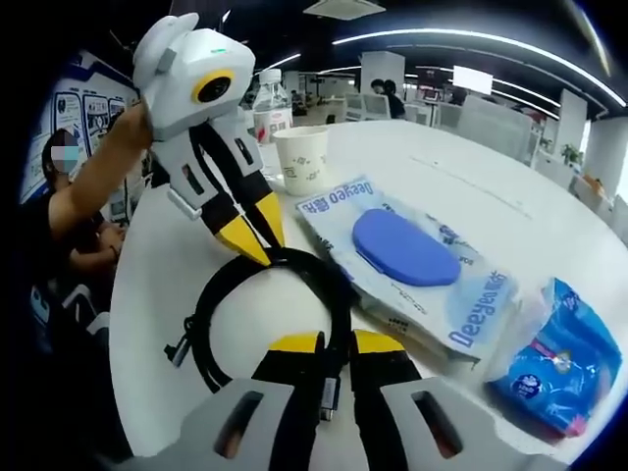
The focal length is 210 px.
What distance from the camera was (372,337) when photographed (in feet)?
0.327

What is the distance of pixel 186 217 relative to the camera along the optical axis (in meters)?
0.250

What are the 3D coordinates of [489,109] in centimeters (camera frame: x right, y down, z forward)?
(93.8, -78.3, 79.4)

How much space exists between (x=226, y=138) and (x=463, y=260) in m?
0.217

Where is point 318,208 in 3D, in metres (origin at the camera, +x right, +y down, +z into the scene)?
(-0.015, -0.032, 0.215)

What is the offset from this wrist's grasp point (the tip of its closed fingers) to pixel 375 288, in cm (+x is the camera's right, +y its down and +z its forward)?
(1.8, -2.2, 0.9)

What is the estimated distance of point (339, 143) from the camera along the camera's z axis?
48.3 centimetres

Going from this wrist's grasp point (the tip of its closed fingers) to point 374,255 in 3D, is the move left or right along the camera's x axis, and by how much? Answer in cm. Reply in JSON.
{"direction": "right", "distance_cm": 2.1}

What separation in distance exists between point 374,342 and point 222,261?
161 millimetres

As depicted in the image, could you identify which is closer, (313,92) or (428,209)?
(428,209)

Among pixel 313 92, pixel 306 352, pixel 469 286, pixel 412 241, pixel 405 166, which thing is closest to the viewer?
pixel 306 352

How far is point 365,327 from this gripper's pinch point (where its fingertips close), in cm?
1.3

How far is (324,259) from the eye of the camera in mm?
185

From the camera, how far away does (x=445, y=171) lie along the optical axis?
358mm

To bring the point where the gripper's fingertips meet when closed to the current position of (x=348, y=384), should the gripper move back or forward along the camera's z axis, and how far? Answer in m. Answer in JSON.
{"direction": "back", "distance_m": 0.026}

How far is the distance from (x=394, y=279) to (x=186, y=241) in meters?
0.233

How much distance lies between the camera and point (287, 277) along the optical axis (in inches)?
6.67

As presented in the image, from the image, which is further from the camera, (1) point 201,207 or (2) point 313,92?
(2) point 313,92

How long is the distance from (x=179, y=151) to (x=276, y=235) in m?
0.098

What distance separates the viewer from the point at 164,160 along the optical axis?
0.092m

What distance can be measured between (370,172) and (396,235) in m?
0.188

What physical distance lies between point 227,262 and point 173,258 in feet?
0.265

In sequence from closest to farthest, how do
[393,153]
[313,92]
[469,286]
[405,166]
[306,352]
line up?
[306,352]
[469,286]
[405,166]
[393,153]
[313,92]

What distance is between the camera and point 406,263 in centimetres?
15.5

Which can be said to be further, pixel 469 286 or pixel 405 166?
pixel 405 166

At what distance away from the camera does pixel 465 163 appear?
416mm

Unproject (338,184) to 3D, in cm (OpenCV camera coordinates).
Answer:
(0.7, -8.0, 29.7)
